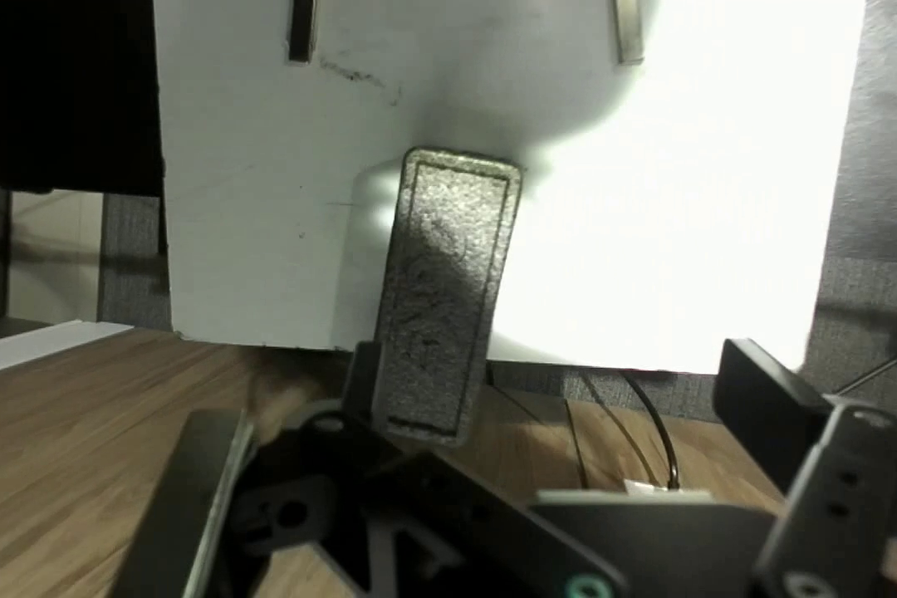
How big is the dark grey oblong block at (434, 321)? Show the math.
Real span ≈ 12.3 cm
Edges: (413, 436), (466, 154)
Span in the image = √((466 - 413)² + (436 - 154)²) = 287 px
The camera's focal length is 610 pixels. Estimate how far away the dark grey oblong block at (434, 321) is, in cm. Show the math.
Distance from the camera = focal length · real span / span in the image = 610 · 12.3 / 287 = 26.1 cm
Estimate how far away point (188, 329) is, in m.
0.306
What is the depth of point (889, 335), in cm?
108.4
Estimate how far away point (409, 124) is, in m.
0.273
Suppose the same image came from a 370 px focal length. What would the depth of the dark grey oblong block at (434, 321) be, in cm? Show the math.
Distance from the camera = focal length · real span / span in the image = 370 · 12.3 / 287 = 15.9 cm
